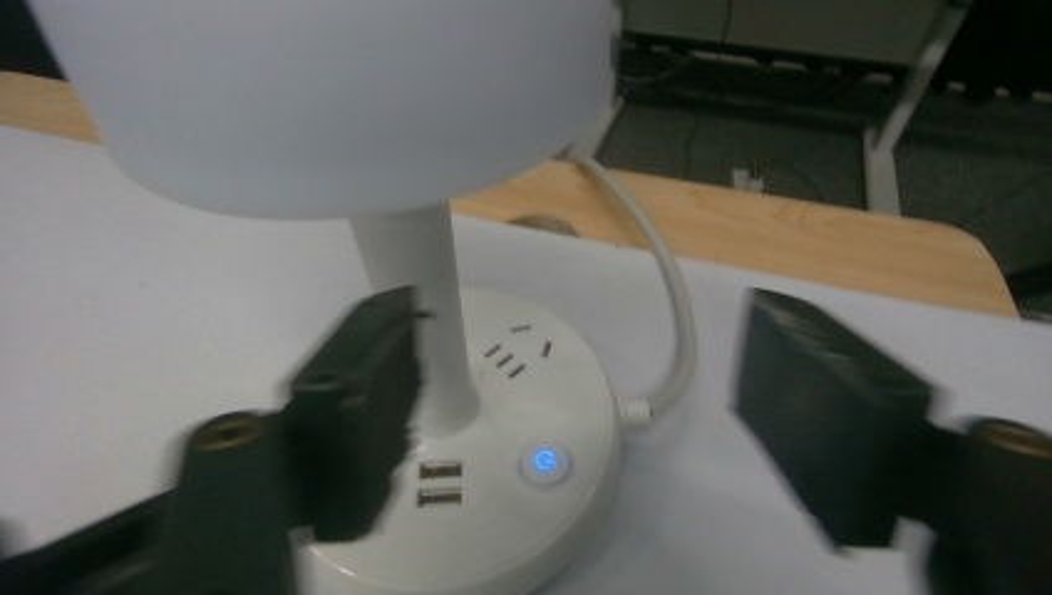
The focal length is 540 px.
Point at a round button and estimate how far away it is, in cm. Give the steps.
Pixel: (547, 459)
Edge pixels: (519, 463), (569, 463)
Size in pixels = 569 - 519 = 50 px
Physical size ≈ 1.5 cm
Depth = focal length × physical size / size in pixels = 540 × 1.5 / 50 = 16.2 cm
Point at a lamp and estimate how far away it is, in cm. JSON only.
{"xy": [316, 107], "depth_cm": 6.5}
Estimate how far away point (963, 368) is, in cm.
22.9
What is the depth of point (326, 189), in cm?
7.1
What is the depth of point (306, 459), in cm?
6.8
